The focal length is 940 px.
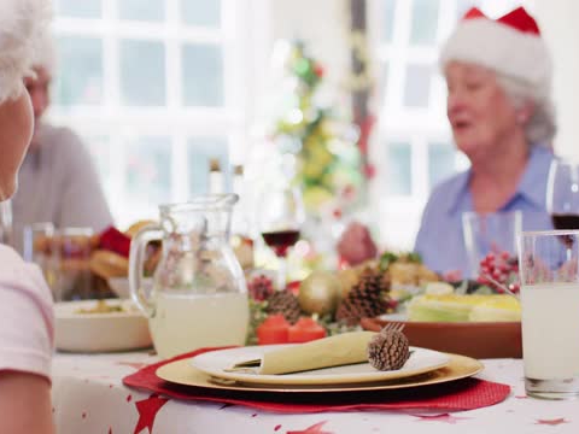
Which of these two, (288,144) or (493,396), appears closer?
(493,396)

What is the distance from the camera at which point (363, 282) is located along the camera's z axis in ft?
4.58

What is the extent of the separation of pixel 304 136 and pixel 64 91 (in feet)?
4.64

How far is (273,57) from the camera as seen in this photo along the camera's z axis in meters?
5.74

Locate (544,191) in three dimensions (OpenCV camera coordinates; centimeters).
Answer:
(71, -7, 262)

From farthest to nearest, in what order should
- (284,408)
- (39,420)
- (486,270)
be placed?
(486,270)
(284,408)
(39,420)

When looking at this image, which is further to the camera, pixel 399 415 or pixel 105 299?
pixel 105 299

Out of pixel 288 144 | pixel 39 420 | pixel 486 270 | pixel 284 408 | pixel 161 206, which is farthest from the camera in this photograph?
pixel 288 144

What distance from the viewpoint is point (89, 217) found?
318cm

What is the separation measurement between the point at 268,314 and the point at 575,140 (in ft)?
18.3

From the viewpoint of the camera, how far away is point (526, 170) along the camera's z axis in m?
2.69

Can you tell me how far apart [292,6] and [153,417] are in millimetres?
5180

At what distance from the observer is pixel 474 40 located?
110 inches

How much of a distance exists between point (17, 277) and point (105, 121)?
4960mm

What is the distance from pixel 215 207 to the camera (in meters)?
1.23

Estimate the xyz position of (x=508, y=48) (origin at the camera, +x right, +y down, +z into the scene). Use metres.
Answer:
(0.65, -0.50, 2.76)

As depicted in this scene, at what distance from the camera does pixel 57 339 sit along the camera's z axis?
1369 mm

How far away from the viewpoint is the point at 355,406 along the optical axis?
80cm

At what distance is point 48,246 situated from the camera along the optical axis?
5.95 feet

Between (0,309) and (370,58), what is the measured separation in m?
5.50

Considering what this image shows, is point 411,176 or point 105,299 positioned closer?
point 105,299

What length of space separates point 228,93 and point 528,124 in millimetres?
3255

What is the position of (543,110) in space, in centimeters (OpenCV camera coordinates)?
(75, -32, 277)
